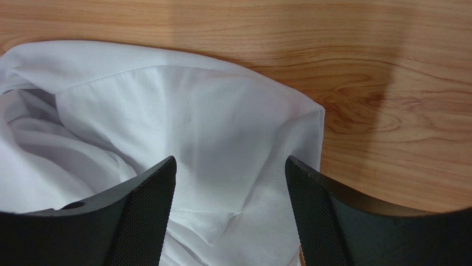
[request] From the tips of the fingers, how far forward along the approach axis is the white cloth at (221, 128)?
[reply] about 1.3 cm
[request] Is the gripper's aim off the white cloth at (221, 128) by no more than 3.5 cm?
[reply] yes
